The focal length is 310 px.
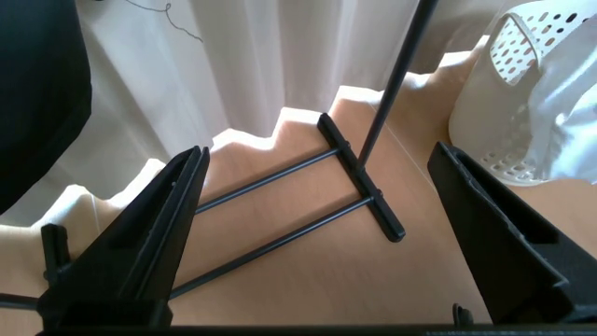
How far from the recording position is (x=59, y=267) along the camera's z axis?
73.9cm

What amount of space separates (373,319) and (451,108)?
704 mm

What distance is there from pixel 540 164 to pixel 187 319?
0.79m

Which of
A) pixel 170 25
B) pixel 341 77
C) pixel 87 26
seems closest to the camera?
pixel 87 26

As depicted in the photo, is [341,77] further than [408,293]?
Yes

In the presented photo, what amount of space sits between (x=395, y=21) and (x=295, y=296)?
723 mm

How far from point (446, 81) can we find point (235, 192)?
0.81 m

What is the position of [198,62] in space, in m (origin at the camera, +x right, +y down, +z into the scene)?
(-0.197, -0.222, 0.641)

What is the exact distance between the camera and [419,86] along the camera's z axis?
104.4cm

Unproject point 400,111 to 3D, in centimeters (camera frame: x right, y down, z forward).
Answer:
(34.9, -18.3, 98.6)

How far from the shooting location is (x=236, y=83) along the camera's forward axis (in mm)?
700

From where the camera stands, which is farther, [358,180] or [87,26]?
[358,180]

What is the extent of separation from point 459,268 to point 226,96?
70.5cm

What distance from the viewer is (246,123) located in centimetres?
83.5

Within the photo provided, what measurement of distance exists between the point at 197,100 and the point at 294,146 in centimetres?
31.9

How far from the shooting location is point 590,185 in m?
0.83

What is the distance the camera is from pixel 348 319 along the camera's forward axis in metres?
0.68

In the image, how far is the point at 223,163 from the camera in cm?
89.0

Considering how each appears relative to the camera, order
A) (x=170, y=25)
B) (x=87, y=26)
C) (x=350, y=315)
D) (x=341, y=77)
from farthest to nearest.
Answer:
1. (x=341, y=77)
2. (x=350, y=315)
3. (x=170, y=25)
4. (x=87, y=26)

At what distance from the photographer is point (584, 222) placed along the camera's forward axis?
0.78m

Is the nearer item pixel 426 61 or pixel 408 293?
pixel 408 293

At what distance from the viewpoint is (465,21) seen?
909 mm

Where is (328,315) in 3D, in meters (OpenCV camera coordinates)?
(0.082, 0.332, 0.689)
